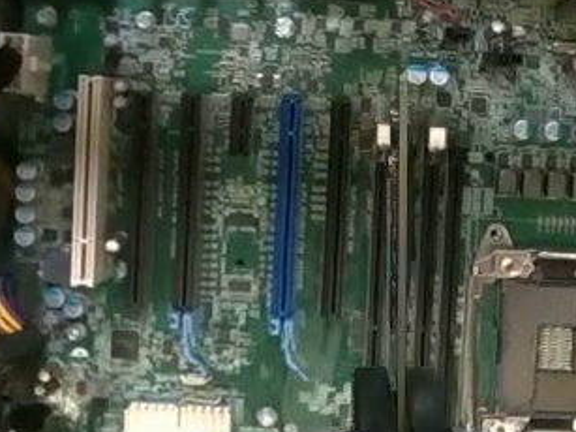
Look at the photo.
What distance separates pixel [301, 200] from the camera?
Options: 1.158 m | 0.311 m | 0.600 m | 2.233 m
0.311 m

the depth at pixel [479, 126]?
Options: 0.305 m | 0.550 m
0.305 m

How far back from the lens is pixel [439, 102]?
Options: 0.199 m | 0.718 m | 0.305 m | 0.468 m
0.305 m

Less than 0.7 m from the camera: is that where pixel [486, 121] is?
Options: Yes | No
Yes

